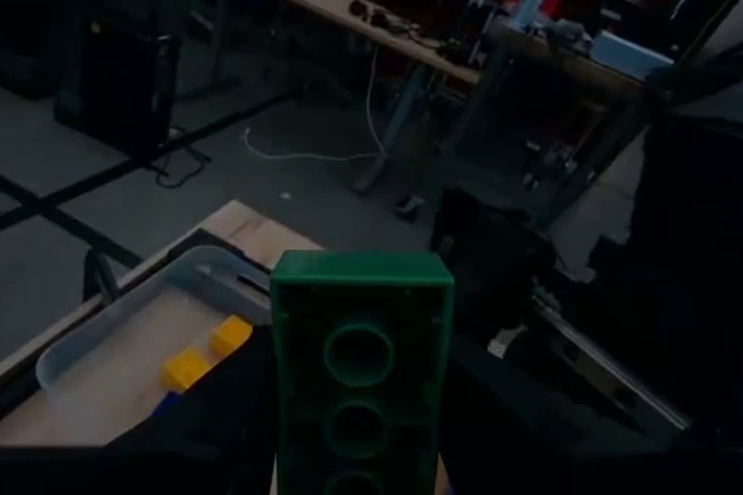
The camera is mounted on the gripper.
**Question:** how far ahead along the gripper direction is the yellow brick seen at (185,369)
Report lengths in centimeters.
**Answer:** 25.0 cm

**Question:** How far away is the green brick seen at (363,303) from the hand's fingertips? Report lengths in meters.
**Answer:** 0.028 m

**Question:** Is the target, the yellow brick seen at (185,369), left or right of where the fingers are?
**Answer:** left

